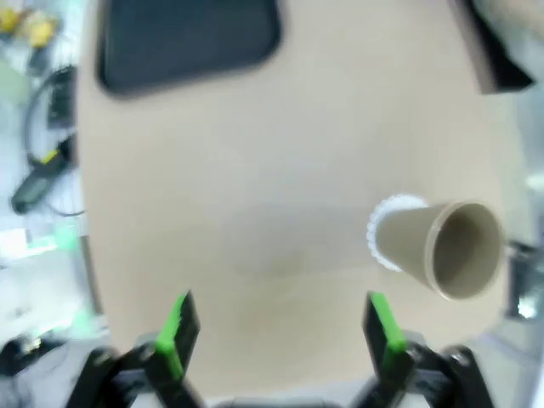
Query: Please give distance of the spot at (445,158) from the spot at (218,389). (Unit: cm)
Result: 45
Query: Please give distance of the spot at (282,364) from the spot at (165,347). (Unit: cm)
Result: 32
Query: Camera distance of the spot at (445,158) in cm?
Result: 37
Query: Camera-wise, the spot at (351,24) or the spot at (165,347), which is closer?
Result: spot at (165,347)
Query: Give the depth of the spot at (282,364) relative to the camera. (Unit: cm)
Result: 38
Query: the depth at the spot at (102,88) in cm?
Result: 35
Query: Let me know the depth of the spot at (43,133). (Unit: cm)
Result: 51
